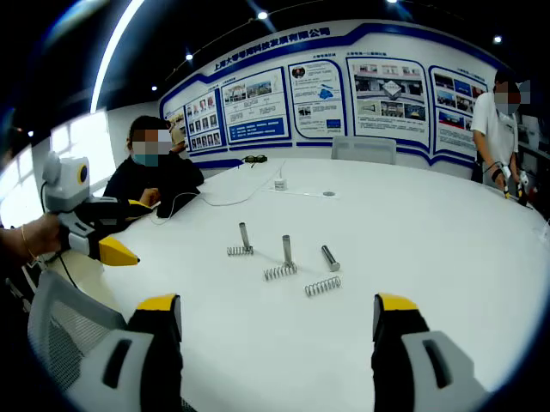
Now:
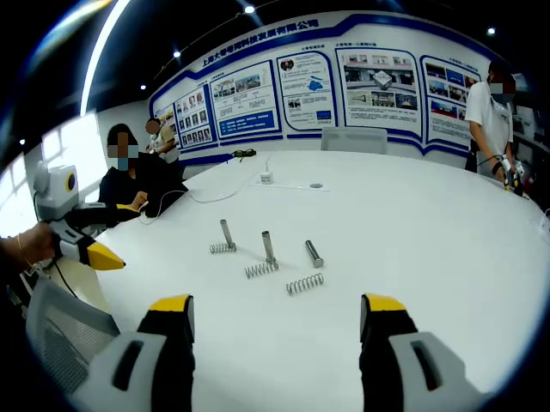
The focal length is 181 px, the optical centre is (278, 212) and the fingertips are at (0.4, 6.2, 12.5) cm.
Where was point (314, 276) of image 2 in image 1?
[332, 279]
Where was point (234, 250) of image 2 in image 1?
[251, 253]
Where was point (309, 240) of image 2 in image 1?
[325, 245]
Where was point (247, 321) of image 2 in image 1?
[267, 322]
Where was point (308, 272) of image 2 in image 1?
[325, 275]
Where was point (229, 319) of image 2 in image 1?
[247, 320]
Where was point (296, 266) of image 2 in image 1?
[314, 270]
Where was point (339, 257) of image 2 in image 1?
[354, 260]
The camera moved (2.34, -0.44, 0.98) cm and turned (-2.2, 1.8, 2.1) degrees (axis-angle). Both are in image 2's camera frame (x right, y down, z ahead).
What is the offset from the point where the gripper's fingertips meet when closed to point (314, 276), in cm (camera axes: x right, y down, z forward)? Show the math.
Match in image 1: (332, 279)
Lens distortion: too large to triangulate
Depth ≈ 24.0 cm
Right of the camera ≈ 5.2 cm
Down from the camera ≈ 9.1 cm
Offset = (right, down, depth) - fingertips = (5.2, 9.1, 24.0) - (0.4, 6.2, 12.5) = (4.8, 2.9, 11.5) cm
Is that point where the fingertips would close? no
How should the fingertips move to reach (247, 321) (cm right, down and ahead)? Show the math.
Match in image 1: (267, 322)
Lens distortion: too large to triangulate
Depth ≈ 19.6 cm
Right of the camera ≈ -3.8 cm
Down from the camera ≈ 13.8 cm
Offset = (right, down, depth) - fingertips = (-3.8, 13.8, 19.6) - (0.4, 6.2, 12.5) = (-4.2, 7.6, 7.1) cm
Is that point where the fingertips would close? no
